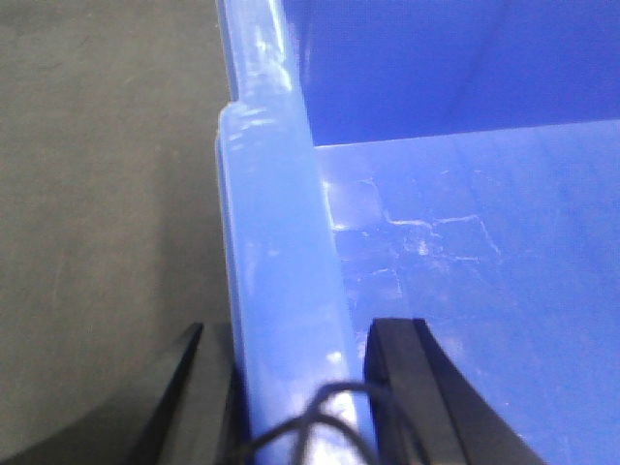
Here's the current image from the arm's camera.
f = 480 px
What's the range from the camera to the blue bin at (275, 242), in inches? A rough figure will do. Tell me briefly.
The blue bin at (275, 242) sits 4 in from the camera.
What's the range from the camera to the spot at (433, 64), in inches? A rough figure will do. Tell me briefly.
The spot at (433, 64) sits 10 in from the camera.
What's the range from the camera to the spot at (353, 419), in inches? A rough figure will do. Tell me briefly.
The spot at (353, 419) sits 4 in from the camera.
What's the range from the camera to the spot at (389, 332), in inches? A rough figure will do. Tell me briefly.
The spot at (389, 332) sits 4 in from the camera.
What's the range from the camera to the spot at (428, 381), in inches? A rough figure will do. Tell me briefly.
The spot at (428, 381) sits 3 in from the camera.
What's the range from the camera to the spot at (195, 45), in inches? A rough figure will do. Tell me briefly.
The spot at (195, 45) sits 28 in from the camera.
